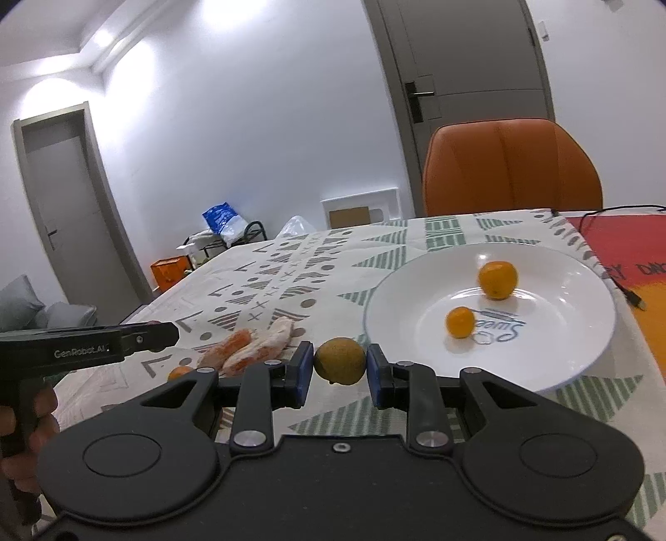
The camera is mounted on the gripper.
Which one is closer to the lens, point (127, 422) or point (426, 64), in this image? Point (127, 422).
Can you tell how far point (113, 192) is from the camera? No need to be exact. 84 inches.
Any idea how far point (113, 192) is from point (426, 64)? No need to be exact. 103 inches.
